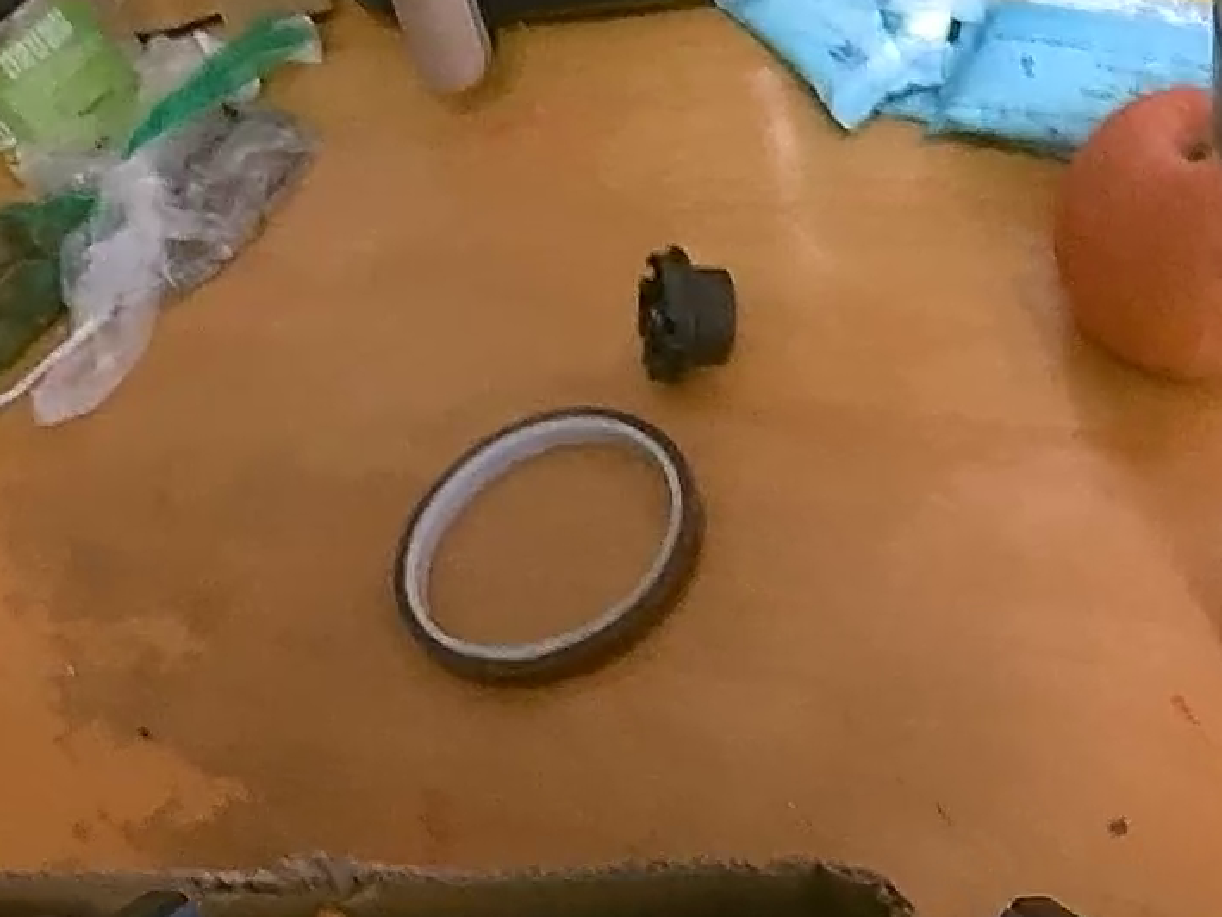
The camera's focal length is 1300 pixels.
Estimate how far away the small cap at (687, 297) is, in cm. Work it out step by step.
Real span: about 3.6 cm
Opposite edges: (687, 254), (687, 378)
Apparent span = 378 - 254 = 124 px
Distance from the camera = focal length * real span / apparent span = 1300 * 3.6 / 124 = 37.7 cm
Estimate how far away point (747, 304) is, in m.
0.396
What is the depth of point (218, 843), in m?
0.352
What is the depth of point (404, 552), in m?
0.373
